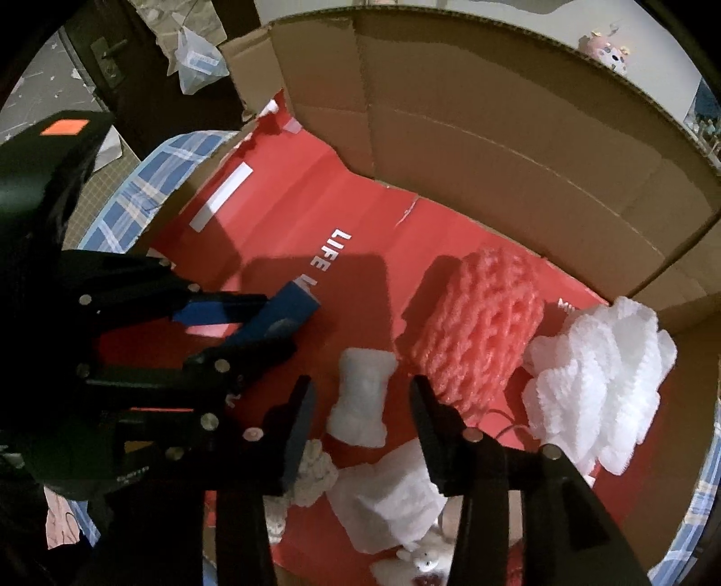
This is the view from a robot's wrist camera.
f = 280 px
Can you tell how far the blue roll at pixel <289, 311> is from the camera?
about 15 cm
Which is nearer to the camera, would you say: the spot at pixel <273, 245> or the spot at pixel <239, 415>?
the spot at pixel <239, 415>
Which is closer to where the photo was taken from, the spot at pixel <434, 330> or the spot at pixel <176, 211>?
the spot at pixel <434, 330>
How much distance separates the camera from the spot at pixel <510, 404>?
about 13 cm
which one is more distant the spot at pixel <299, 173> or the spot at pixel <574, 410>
the spot at pixel <299, 173>
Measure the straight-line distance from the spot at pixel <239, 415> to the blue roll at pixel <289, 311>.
about 7 cm
